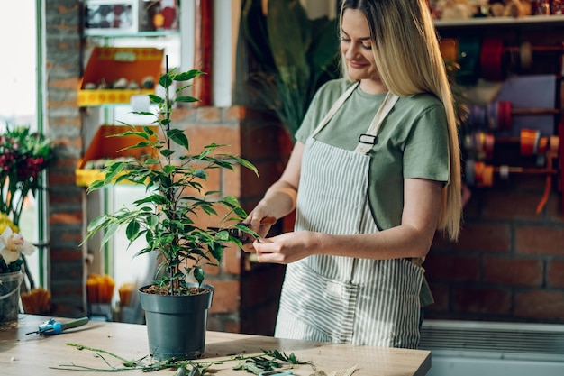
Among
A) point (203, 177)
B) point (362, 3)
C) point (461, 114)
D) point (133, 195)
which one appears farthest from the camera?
point (133, 195)

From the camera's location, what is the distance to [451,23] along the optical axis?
302 centimetres

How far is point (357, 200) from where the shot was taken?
6.57ft

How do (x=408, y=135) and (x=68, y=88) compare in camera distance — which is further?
(x=68, y=88)

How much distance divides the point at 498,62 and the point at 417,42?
1148 millimetres

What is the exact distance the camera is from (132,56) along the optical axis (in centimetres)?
331

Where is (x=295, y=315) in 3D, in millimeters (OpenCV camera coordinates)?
(38, 346, 2076)

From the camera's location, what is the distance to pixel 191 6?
2.88m

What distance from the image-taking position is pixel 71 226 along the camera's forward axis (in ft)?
11.1

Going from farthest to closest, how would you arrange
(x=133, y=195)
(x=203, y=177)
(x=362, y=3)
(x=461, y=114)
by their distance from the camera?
1. (x=133, y=195)
2. (x=461, y=114)
3. (x=362, y=3)
4. (x=203, y=177)

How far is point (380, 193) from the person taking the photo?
1.99m

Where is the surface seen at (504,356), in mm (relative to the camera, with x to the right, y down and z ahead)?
(831, 628, 2838)

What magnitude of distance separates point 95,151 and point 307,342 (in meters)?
1.93

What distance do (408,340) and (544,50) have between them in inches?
60.2

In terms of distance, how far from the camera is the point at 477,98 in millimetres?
3080

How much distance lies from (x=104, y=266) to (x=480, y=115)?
6.46 feet

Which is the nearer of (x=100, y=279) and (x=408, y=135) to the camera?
(x=408, y=135)

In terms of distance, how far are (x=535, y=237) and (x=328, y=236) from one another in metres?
1.61

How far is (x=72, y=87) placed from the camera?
3314 millimetres

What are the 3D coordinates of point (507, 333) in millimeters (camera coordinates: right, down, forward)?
(853, 549, 2879)

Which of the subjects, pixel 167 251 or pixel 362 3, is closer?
pixel 167 251

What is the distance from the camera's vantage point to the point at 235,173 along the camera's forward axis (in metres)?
2.82

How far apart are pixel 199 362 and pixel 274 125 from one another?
1723 mm
